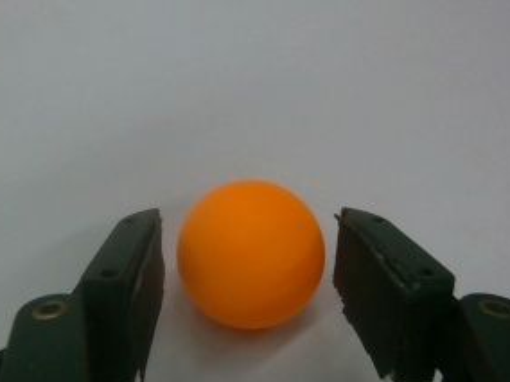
Query: What's the distance from my viewpoint to the orange ball? A rough figure will do.
Result: about 9 centimetres
Query: Find the true width of the orange ball. A rough figure will do.
Result: about 3 centimetres
